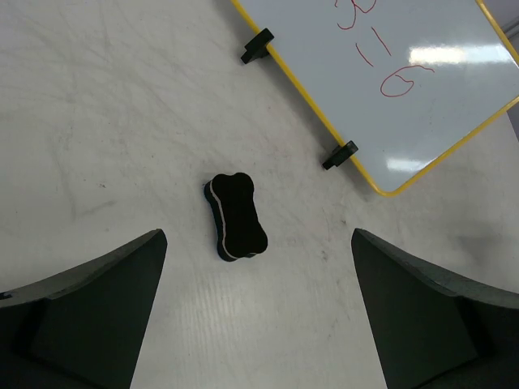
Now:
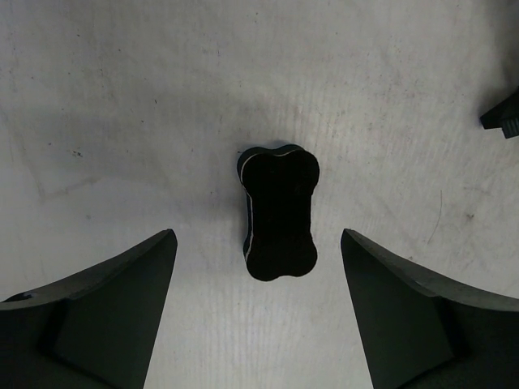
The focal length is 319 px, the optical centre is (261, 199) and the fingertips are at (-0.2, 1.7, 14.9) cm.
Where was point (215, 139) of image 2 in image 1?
[188, 178]
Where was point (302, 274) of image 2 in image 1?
[261, 251]
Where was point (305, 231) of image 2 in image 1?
[255, 221]
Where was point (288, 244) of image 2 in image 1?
[247, 229]
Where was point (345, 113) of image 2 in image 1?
[255, 164]
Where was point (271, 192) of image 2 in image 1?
[230, 196]
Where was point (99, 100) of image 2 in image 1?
[119, 155]
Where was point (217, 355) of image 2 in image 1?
[213, 356]
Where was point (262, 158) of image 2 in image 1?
[221, 176]
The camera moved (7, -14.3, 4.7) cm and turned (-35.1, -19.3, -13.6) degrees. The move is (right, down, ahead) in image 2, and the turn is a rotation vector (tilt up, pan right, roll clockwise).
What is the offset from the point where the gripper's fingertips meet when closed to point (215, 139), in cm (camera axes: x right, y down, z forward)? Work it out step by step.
Same point in image 1: (188, 178)
Lens distortion: small
Without the rotation = (188, 178) rotated by (35.1, 19.3, 13.6) degrees = (332, -64)
Parallax in y = -64 - 139 = -203 px
Pixels from centre = -64 - 199 = -263 px
Depth = (focal length * move down - pixels from centre * move ahead) / parallax = (319 * (-14.3) - (-263) * 4.7) / (-203) = (-4561.7 - (-1236.1)) / (-203) = -3325.6 / (-203) = 16.4 cm
Right of the camera = (x - centre x) * depth / focal length = (215 - 261) * 16.4 / 319 = -2.4 cm
Down from the camera = (y - centre y) * depth / focal length = (139 - 199) * 16.4 / 319 = -3.1 cm
From the fingertips = (right, down, depth) - fingertips = (-2.4, -3.1, 16.4) - (-0.2, 1.7, 14.9) = (-2.2, -4.8, 1.5) cm
Between the fingers? no
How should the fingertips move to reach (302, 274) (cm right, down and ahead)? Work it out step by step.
Same point in image 1: (261, 251)
Lens distortion: small
Without the rotation = (261, 251) rotated by (35.1, 19.3, 13.6) degrees = (393, 55)
Parallax in y = 55 - 274 = -219 px
Pixels from centre = 55 - 199 = -144 px
Depth = (focal length * move down - pixels from centre * move ahead) / parallax = (319 * (-14.3) - (-144) * 4.7) / (-219) = (-4561.7 - (-676.8)) / (-219) = -3884.9 / (-219) = 17.7 cm
Right of the camera = (x - centre x) * depth / focal length = (302 - 261) * 17.7 / 319 = 2.3 cm
Down from the camera = (y - centre y) * depth / focal length = (274 - 199) * 17.7 / 319 = 4.2 cm
From the fingertips = (right, down, depth) - fingertips = (2.3, 4.2, 17.7) - (-0.2, 1.7, 14.9) = (2.5, 2.5, 2.8) cm
Between the fingers? no
